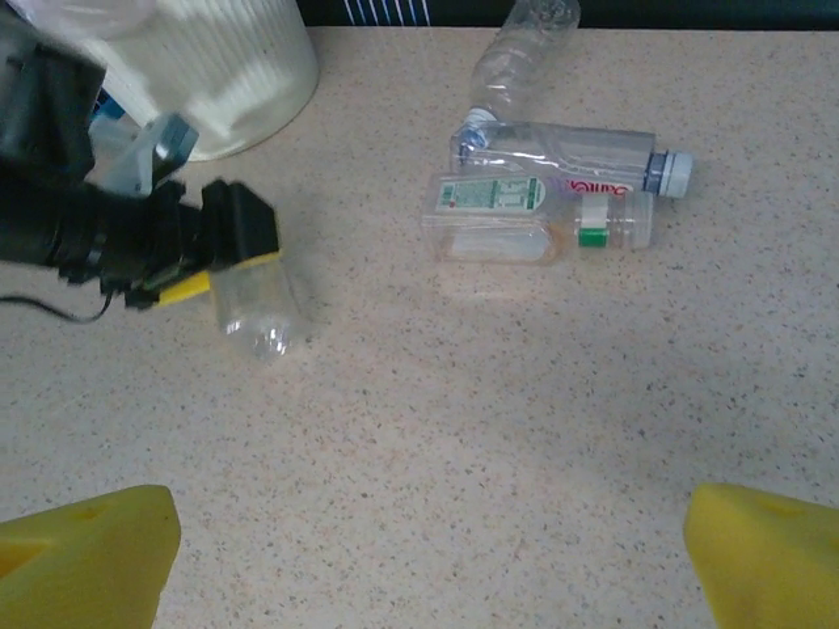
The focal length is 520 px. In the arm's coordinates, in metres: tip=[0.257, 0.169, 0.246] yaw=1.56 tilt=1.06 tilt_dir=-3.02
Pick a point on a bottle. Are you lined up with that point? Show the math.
Bottle: at (511, 219)
Spot straight below the gripper: (526, 606)
Gap right in the image ≈ 0.021 m, ignoring height (the point only appears left of the landing spot because of the viewpoint)
Gap up in the image ≈ 0.232 m
Image right, in the arm's axes = (cos(yaw), sin(yaw)) = (cos(1.56), sin(1.56)) = (0.011, 1.000)
Image up, in the arm's axes = (-sin(yaw), cos(yaw)) = (-1.000, 0.011)
Move = gap right · image right + gap up · image up = 0.021 · (0.011, 1.000) + 0.232 · (-1.000, 0.011) = (-0.232, 0.024) m
Target = tip + move = (0.257, 0.169) + (-0.232, 0.024) = (0.025, 0.193) m
Length of the move = √((-0.232)² + 0.024²) = 0.233 m
Lined up (within 0.02 m)? 0.233 ≥ 0.02, so no
